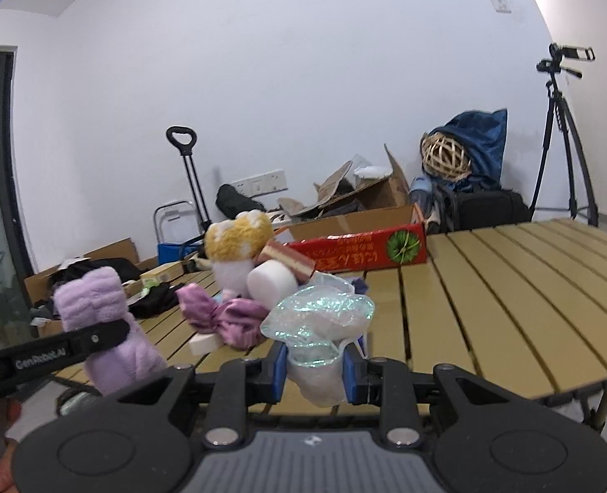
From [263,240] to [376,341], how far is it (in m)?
0.202

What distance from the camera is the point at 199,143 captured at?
1.398 m

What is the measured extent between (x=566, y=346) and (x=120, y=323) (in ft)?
1.229

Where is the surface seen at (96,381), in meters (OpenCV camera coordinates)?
(-0.147, 0.090, 0.165)

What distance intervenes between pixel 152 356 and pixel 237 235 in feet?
0.685

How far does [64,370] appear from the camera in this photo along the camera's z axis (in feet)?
1.230

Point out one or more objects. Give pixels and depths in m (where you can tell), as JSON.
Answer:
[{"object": "black bag", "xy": [489, 211], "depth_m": 0.781}, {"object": "woven rattan ball", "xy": [445, 157], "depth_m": 0.998}, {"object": "iridescent clear wrapper", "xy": [320, 327]}]

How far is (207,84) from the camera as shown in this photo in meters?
1.312

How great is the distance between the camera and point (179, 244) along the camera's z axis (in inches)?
57.41

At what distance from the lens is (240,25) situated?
3.936 feet

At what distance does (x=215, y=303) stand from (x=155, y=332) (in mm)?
196

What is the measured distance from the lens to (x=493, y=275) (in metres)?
0.382

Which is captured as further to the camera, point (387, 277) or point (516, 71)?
point (516, 71)

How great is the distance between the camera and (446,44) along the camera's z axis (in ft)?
3.327

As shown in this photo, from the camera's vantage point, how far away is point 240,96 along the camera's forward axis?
1293 millimetres

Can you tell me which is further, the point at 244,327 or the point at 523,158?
the point at 523,158

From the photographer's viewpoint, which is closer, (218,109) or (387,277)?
(387,277)

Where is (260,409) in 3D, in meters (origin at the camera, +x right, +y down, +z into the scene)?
(-0.038, 0.137, 0.233)
